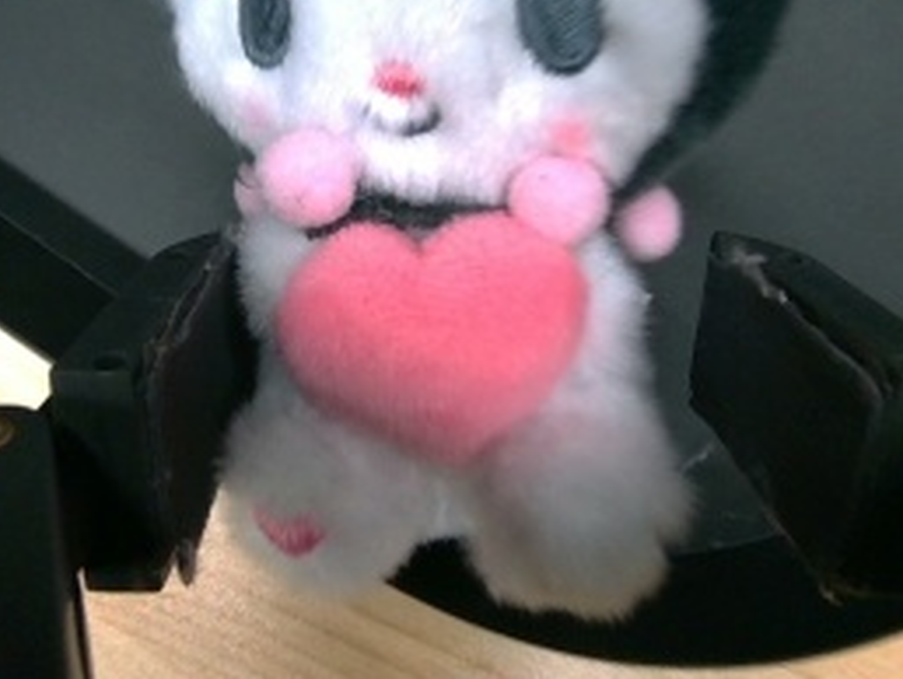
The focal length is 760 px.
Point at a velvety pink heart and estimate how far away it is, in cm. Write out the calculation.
Location: (432, 327)
Edge pixels: (306, 262), (554, 377)
Size in the image = sqrt((554 - 306)**2 + (377 - 262)**2) = 273 px
True size ~ 2.9 cm
Distance = focal length * true size / size in the image = 760 * 2.9 / 273 = 8.1 cm
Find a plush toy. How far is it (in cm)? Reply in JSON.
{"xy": [477, 8], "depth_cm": 7.9}
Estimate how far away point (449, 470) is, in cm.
8.2
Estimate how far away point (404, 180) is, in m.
0.085
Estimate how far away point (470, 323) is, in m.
0.079
